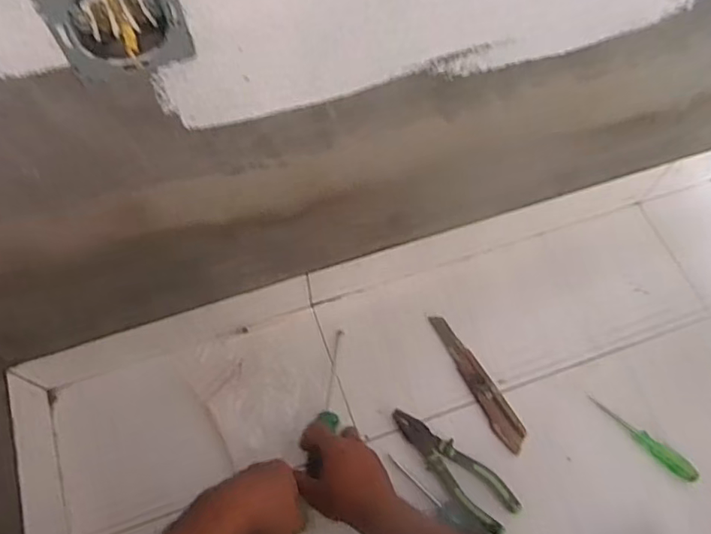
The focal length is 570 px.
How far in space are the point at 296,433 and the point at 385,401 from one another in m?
0.120

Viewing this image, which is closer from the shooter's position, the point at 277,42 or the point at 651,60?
the point at 277,42

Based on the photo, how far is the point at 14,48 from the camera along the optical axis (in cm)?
29.7

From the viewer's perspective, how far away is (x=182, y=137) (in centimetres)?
40.2

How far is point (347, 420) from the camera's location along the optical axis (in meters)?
0.699

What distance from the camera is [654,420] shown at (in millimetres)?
722

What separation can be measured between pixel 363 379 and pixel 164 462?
267 mm

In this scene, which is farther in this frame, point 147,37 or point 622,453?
point 622,453

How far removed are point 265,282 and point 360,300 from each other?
160mm

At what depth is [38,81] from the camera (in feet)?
1.061

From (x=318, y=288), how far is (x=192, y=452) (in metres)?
0.264

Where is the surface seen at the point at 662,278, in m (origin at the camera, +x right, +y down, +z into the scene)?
(0.422, 0.016, 0.803)

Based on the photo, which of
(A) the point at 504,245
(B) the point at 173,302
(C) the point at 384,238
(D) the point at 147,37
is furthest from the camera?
(A) the point at 504,245

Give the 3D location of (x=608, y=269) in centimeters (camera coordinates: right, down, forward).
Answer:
(35.5, 0.4, 81.6)

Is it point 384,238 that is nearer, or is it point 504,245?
point 384,238

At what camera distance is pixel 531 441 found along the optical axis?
2.306 ft

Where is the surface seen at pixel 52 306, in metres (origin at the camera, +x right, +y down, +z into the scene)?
(-0.305, 0.040, 0.553)

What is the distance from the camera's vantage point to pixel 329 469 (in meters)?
0.585

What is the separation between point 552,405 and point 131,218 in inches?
21.66

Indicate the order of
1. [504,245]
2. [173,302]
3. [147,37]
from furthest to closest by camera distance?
[504,245] > [173,302] > [147,37]

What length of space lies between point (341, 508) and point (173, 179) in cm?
36.3

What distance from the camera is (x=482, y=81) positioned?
479mm

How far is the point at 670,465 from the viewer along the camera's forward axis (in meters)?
0.698
